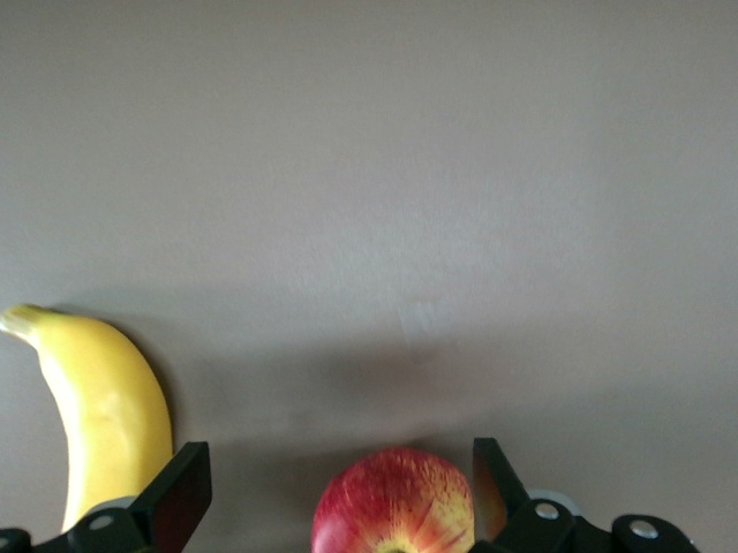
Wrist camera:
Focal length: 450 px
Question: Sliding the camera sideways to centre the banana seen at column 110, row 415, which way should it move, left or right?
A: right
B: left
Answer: B: left

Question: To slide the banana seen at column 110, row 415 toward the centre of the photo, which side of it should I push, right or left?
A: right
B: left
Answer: B: left

